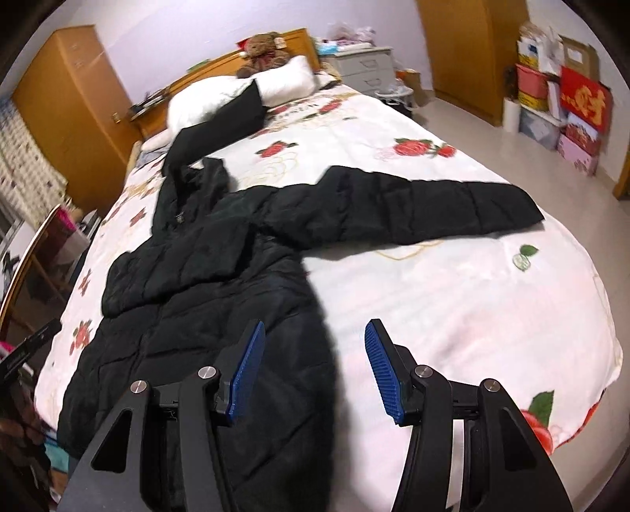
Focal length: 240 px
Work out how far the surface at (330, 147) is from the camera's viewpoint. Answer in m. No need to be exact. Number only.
0.57
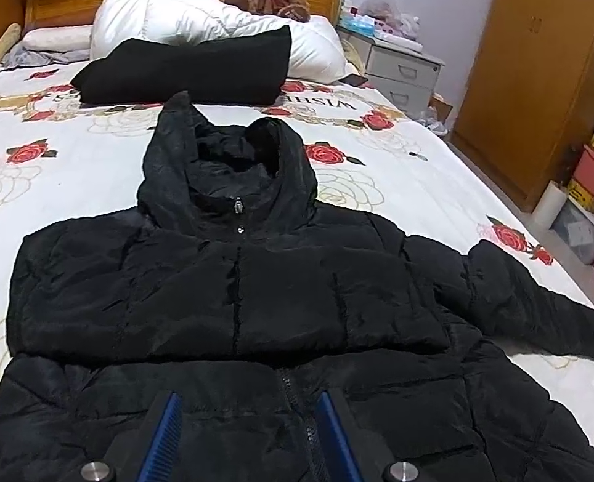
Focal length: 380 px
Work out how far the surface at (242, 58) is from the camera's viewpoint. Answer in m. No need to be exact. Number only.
0.88
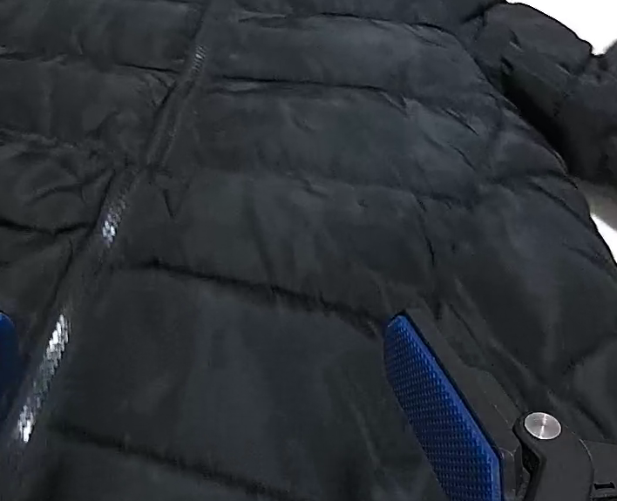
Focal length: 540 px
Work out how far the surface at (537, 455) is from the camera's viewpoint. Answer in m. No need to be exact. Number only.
0.08
